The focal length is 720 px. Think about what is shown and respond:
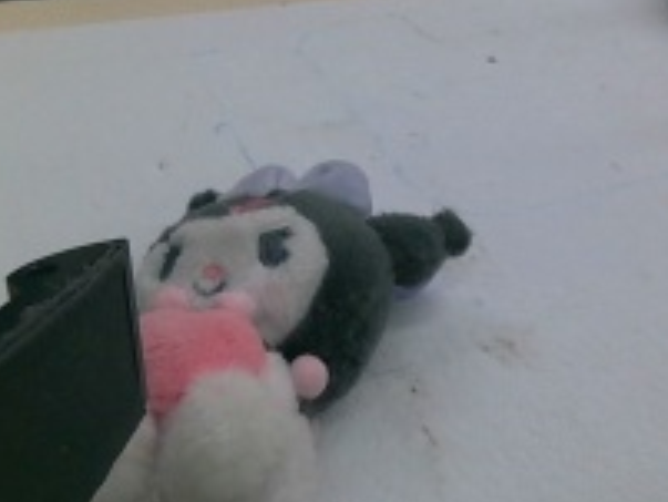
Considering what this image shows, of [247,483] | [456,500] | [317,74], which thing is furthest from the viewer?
[317,74]

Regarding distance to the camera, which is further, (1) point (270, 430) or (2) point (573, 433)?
(2) point (573, 433)

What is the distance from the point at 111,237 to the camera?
254 mm

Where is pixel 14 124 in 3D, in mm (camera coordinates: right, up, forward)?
(-128, 52, 305)

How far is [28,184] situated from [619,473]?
0.732ft

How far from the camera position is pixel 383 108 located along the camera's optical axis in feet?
1.07

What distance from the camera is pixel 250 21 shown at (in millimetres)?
387

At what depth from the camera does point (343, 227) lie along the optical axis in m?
0.18

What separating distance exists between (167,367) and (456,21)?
315 millimetres

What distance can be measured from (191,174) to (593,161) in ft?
0.55

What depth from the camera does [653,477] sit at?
187 millimetres

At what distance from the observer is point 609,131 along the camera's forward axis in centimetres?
31.9

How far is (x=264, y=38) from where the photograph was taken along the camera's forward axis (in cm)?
37.5

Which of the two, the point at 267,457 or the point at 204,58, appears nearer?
the point at 267,457

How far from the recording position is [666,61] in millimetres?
378

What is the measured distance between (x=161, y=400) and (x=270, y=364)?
0.076ft

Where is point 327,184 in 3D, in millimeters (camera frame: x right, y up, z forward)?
(-1, 19, 205)

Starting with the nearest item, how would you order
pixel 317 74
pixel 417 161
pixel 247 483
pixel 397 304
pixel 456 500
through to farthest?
pixel 247 483, pixel 456 500, pixel 397 304, pixel 417 161, pixel 317 74

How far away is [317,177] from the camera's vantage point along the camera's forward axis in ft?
0.68

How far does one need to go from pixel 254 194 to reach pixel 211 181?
0.08 m

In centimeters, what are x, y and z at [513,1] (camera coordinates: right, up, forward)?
(11.0, 15.2, 42.8)

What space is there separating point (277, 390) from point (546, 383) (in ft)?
0.31
